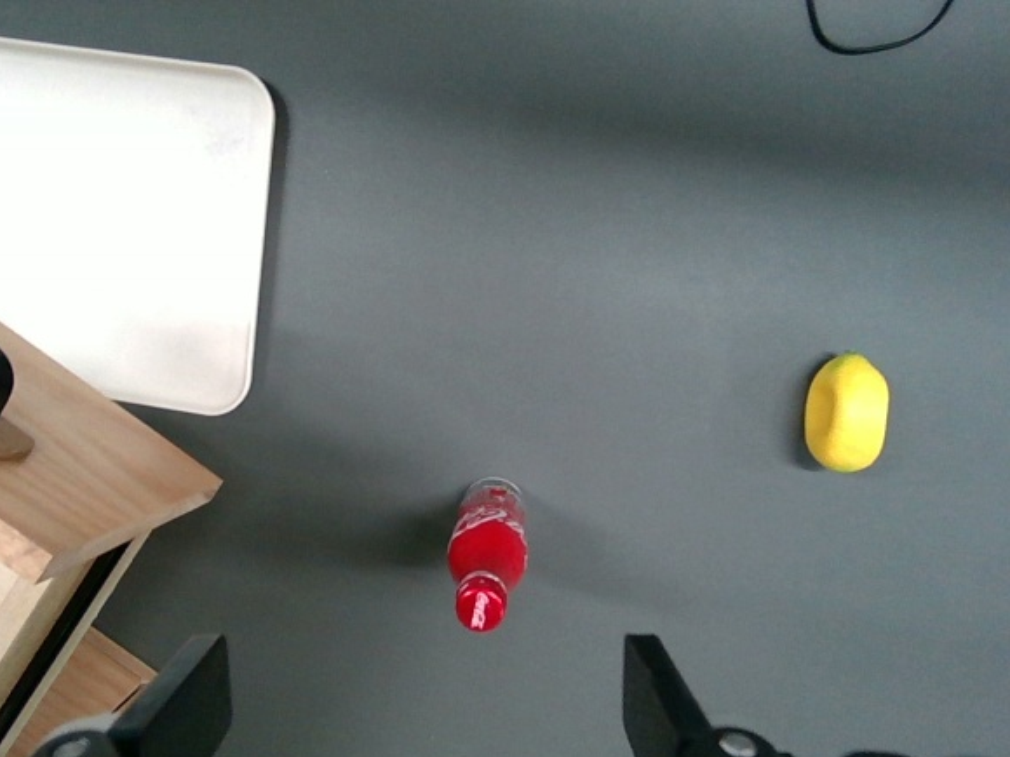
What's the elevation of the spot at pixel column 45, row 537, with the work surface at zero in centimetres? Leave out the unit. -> 29.7
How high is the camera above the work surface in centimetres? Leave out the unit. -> 52.7
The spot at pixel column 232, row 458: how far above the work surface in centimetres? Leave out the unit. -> 0.0
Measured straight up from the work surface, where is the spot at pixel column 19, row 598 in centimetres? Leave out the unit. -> 27.5
